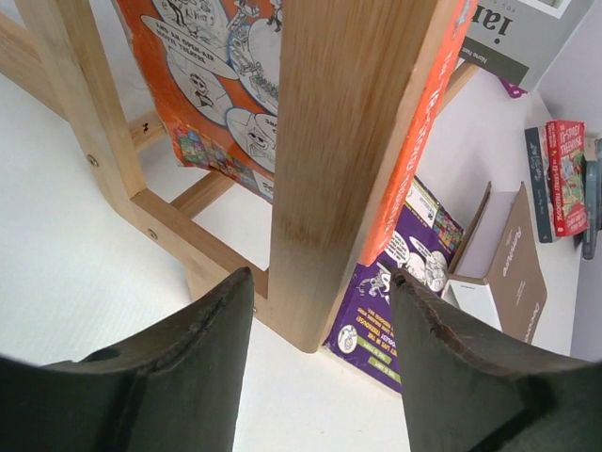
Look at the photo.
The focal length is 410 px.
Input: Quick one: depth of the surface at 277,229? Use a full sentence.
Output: In this image, the depth of the surface at 277,229 is roughly 13.8 centimetres.
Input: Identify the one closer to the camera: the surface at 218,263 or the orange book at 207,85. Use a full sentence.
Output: Measured from the camera, the closer of the surface at 218,263 and the orange book at 207,85 is the orange book at 207,85.
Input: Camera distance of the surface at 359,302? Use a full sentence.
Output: Measured from the camera, the surface at 359,302 is 34.7 centimetres away.
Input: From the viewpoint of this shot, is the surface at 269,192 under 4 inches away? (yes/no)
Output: no
